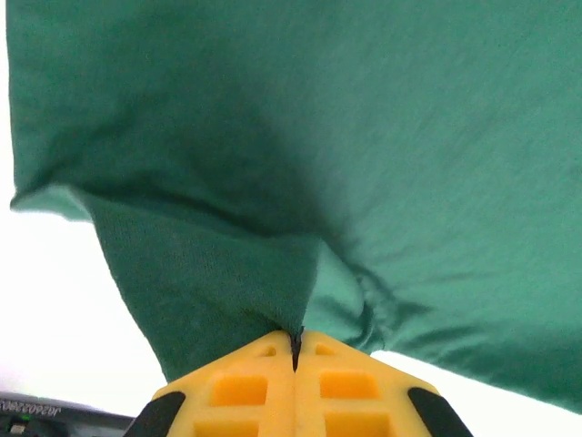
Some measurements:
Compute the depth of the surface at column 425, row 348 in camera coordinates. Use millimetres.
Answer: 259 millimeters.
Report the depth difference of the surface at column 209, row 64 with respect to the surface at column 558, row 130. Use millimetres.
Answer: -28 millimeters.
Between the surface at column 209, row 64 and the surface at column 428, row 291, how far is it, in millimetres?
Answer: 194 millimeters.
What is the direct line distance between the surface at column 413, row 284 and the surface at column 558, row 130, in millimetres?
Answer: 122 millimeters.
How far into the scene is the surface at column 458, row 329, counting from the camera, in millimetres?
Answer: 258 millimeters.
